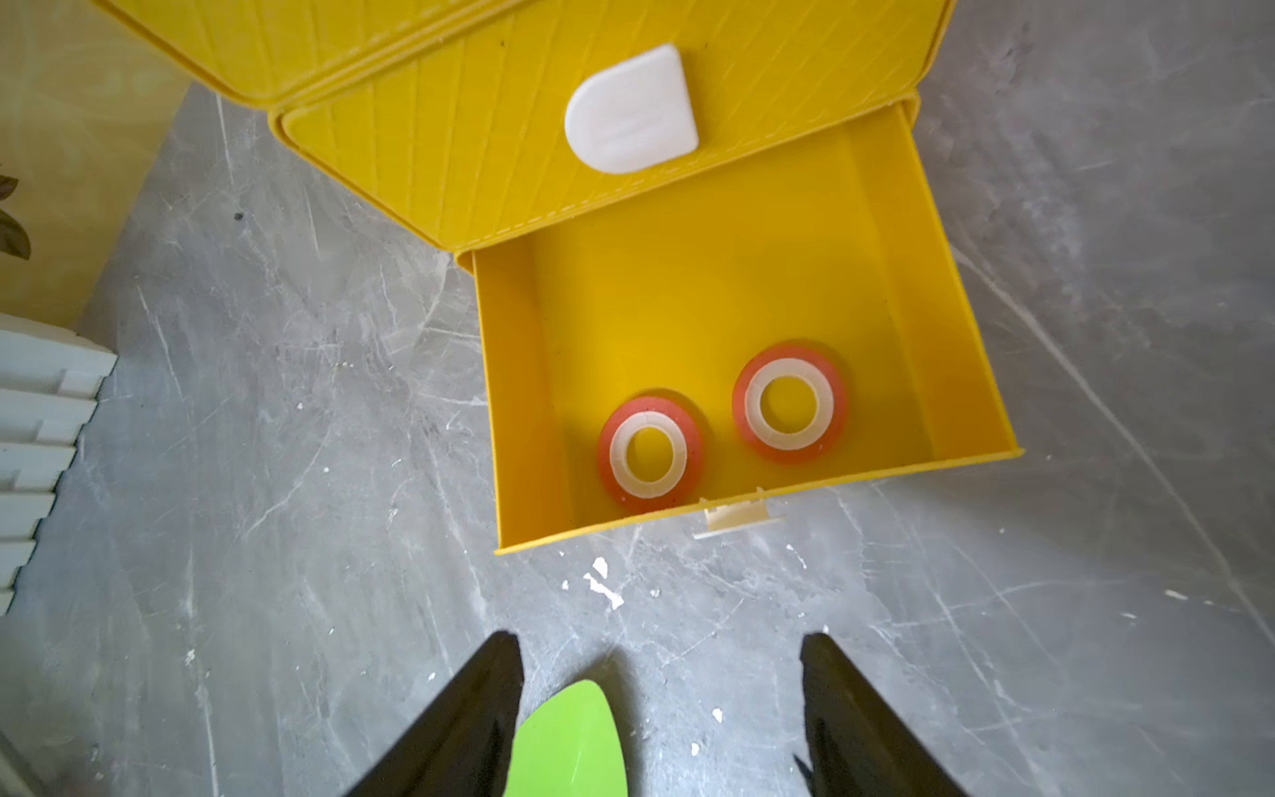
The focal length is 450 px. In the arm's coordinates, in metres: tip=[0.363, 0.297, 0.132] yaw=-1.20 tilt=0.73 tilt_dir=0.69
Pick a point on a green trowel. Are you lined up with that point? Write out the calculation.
Green trowel: at (570, 746)
Where the gripper would land, going straight down: (721, 577)
Offset right in the picture ≈ -0.066 m
Offset up in the picture ≈ -0.069 m
Picture right, in the arm's axes = (cos(yaw), sin(yaw)) = (cos(-1.20), sin(-1.20)) = (0.362, -0.932)
Picture up, in the arm's axes = (-sin(yaw), cos(yaw)) = (0.932, 0.362)
Move = offset right × picture right + offset up × picture up = -0.066 × (0.362, -0.932) + (-0.069) × (0.932, 0.362) = (-0.088, 0.037) m
Goal = tip + move = (0.363, 0.297) + (-0.088, 0.037) = (0.275, 0.334) m
Distance to move = √((-0.088)² + 0.037²) = 0.095 m
Lined up (within 0.02 m)? 0.095 ≥ 0.02, so no
